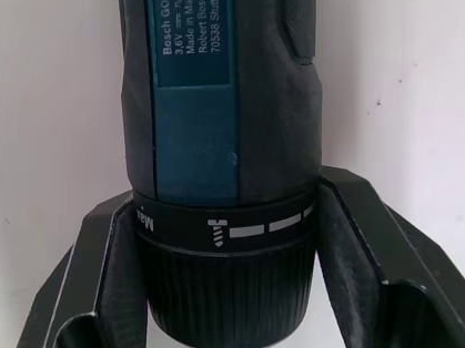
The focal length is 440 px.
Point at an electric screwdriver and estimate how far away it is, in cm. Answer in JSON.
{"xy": [222, 90], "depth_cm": 6.9}
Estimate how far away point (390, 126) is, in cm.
10.2
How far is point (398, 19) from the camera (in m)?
0.094
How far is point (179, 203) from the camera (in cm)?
7.6
